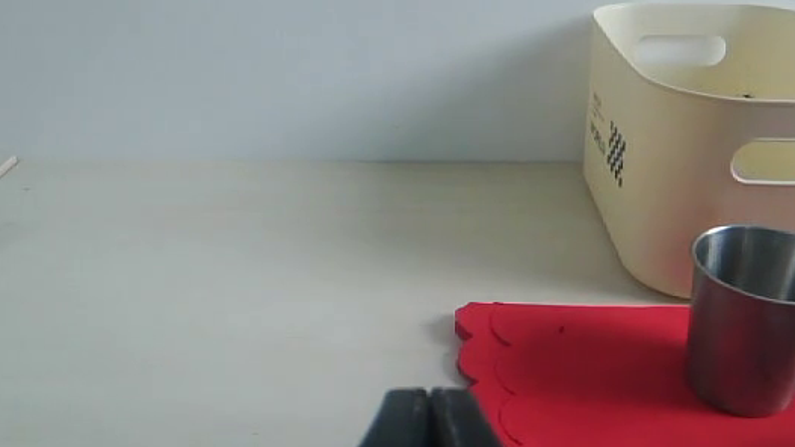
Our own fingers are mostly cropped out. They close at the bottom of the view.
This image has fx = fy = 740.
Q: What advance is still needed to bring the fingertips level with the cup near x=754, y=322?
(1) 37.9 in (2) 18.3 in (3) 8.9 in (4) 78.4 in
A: 3
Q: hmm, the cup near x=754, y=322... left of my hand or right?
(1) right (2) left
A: 1
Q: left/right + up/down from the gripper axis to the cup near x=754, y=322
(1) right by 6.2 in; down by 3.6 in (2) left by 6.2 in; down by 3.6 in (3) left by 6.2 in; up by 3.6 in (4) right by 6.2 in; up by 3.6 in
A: 1
